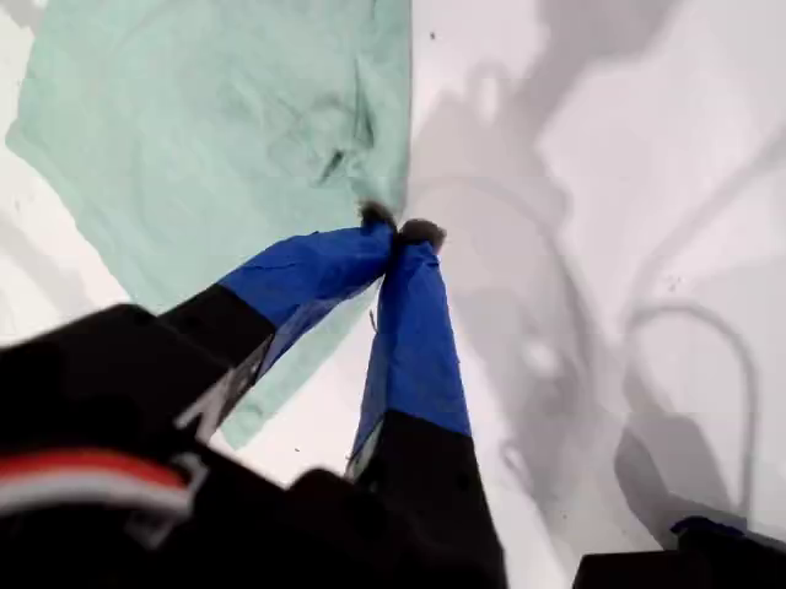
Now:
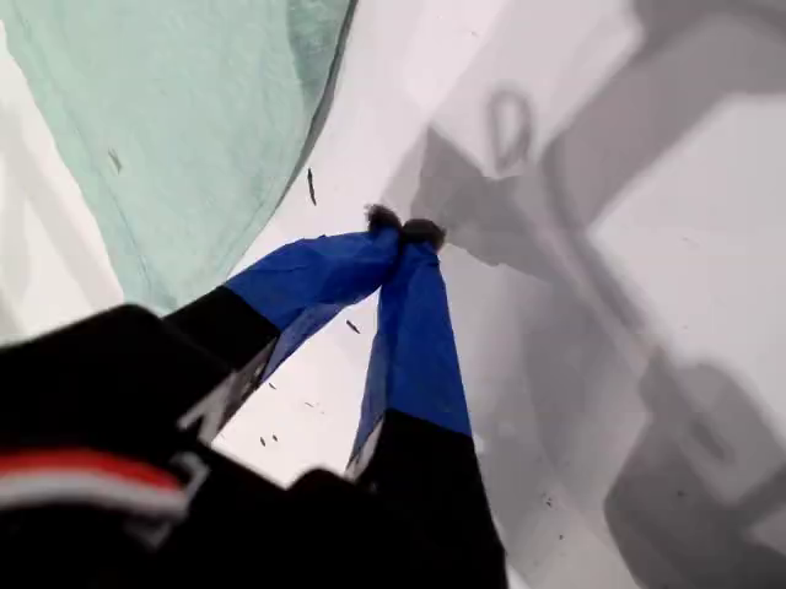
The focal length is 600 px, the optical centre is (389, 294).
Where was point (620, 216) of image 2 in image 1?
[605, 323]
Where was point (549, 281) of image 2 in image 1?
[566, 363]
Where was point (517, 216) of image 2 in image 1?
[542, 325]
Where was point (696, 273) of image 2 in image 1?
[651, 351]
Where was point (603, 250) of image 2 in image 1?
[597, 342]
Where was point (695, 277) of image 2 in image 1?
[651, 354]
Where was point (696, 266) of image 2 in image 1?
[651, 348]
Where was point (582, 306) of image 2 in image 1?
[588, 376]
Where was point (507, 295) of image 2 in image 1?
[539, 373]
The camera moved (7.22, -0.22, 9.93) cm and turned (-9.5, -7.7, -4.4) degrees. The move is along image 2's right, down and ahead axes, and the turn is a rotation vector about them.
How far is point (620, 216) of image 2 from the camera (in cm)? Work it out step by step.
In image 1: (605, 323)
Lens distortion: small
Corrected for the turn = (605, 323) rotated by (9.5, 7.7, 4.4) degrees = (703, 243)
Parallax in x = 703 - 620 = 83 px
Pixels from centre = 703 - 389 = 314 px
Depth = (focal length · move right - pixels from centre · move ahead) / parallax = (600 · 7.22 - 314 · 9.93) / 83 = (4332 - 3118.02) / 83 = 1213.98 / 83 = 14.6 cm
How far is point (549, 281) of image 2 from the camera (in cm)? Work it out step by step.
In image 1: (566, 363)
Lens distortion: small
Corrected for the turn = (566, 363) rotated by (9.5, 7.7, 4.4) degrees = (654, 281)
Parallax in x = 654 - 549 = 105 px
Pixels from centre = 654 - 389 = 265 px
Depth = (focal length · move right - pixels from centre · move ahead) / parallax = (600 · 7.22 - 265 · 9.93) / 105 = (4332 - 2631.45) / 105 = 1700.55 / 105 = 16.2 cm
